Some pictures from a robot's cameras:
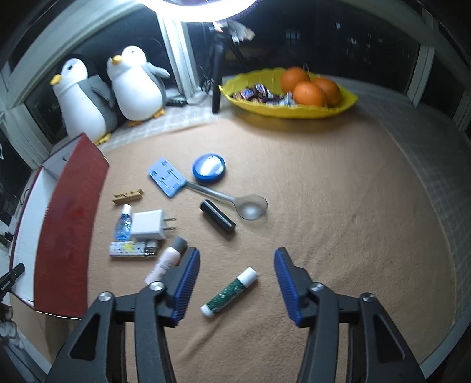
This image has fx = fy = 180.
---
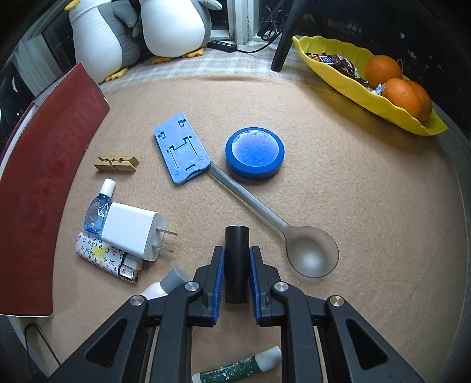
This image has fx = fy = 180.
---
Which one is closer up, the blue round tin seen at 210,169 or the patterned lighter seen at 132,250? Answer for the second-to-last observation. patterned lighter
